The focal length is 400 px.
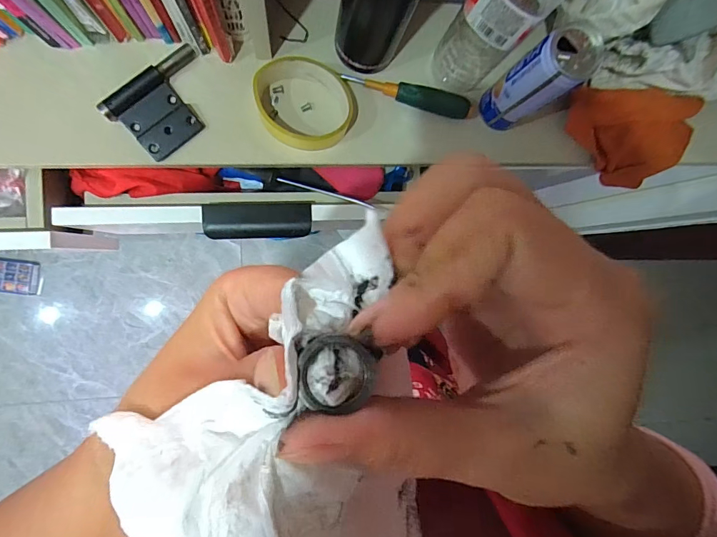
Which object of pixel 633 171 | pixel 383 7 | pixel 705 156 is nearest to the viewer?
pixel 383 7

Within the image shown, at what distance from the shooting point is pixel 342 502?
0.103 meters

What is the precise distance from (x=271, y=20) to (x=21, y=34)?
0.247 m

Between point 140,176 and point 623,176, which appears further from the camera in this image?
point 623,176

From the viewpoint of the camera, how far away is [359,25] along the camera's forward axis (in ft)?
1.228

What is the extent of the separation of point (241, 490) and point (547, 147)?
49.7 centimetres

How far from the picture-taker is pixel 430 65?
45.5cm

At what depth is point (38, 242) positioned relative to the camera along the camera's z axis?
421 mm

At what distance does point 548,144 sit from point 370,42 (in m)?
0.238

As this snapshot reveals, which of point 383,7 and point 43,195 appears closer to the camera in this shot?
point 383,7

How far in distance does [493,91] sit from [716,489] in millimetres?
379

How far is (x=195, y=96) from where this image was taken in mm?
422

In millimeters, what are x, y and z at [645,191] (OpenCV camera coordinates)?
(508, -136, 715)

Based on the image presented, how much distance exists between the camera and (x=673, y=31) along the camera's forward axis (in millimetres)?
399

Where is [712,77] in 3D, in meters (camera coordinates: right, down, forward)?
(0.385, -0.208, 0.439)

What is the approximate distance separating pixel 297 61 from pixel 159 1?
12.8cm

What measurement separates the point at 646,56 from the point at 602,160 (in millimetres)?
110

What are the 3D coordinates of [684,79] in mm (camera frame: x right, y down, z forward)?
(370, -214, 458)

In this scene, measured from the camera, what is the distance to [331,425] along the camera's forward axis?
0.090 m

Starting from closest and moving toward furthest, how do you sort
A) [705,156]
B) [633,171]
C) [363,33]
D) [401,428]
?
[401,428] < [363,33] < [633,171] < [705,156]

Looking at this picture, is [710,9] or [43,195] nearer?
[710,9]

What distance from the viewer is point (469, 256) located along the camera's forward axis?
0.286 feet

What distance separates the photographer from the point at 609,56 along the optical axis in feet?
1.485
